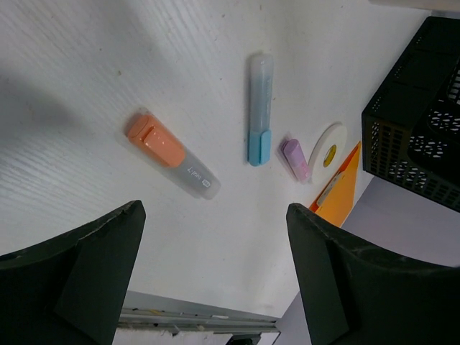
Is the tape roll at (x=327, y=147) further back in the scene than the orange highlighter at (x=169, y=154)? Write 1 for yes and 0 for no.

1

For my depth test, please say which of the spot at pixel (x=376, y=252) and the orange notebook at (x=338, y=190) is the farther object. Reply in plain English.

The orange notebook at (x=338, y=190) is further.

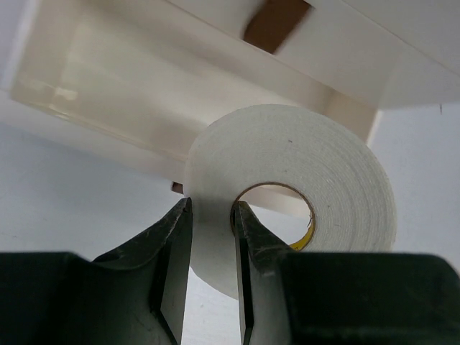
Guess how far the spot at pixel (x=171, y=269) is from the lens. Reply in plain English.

Depth: 8.9 centimetres.

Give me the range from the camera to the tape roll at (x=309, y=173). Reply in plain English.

The depth is 14.0 centimetres.

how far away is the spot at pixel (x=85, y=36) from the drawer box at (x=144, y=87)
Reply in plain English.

They're about 5.7 centimetres apart.

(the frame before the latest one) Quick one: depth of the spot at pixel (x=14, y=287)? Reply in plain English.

Approximately 6.0 centimetres.

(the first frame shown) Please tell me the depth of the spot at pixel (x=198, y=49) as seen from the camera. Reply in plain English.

Roughly 20.5 centimetres.

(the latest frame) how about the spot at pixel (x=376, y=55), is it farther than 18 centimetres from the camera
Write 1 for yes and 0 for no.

0

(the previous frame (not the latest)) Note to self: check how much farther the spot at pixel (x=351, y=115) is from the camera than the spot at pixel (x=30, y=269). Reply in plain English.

42.7 centimetres.

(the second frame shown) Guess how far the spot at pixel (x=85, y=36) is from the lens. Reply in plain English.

Its depth is about 21.9 centimetres.

